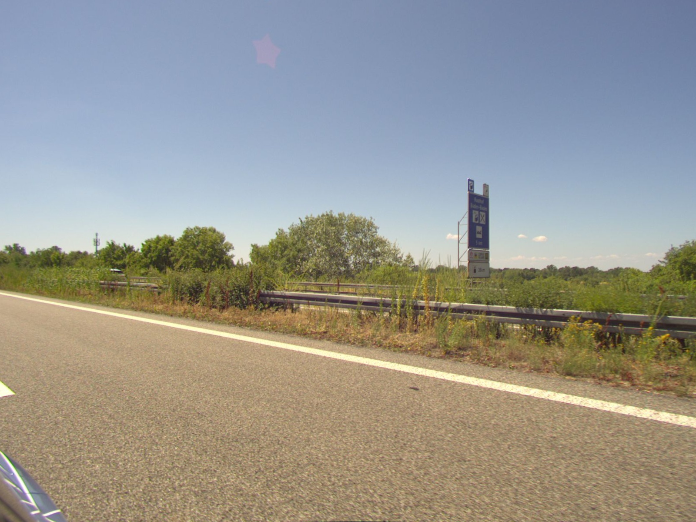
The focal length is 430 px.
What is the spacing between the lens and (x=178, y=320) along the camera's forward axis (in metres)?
12.1

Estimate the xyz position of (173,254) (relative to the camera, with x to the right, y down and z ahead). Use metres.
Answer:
(-25.60, -0.98, 64.49)

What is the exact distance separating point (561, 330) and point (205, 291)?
36.0 ft

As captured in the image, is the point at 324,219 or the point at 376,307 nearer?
the point at 376,307

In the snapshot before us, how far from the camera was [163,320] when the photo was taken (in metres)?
12.2

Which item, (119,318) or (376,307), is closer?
(376,307)

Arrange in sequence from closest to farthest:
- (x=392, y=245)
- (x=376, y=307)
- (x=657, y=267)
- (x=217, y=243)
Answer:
(x=376, y=307)
(x=657, y=267)
(x=392, y=245)
(x=217, y=243)

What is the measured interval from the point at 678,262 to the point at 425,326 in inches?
1041

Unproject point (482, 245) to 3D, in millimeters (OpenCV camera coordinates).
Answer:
(9425, -1067, 30208)

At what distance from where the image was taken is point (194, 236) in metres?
66.2

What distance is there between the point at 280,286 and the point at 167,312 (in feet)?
12.7

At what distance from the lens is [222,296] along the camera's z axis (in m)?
13.4

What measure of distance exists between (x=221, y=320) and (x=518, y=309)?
7.64 metres

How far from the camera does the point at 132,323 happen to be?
1167cm

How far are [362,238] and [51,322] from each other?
4069 cm

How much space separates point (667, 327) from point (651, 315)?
0.25 metres

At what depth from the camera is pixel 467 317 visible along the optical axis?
26.9ft

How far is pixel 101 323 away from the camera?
39.0ft

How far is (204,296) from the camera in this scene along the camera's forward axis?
14.0m

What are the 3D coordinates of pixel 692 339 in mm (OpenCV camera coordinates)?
(4563, 1011, 5620)

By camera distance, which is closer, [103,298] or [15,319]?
[15,319]

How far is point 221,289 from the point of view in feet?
43.4

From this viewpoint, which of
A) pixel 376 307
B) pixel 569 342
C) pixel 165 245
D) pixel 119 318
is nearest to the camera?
pixel 569 342
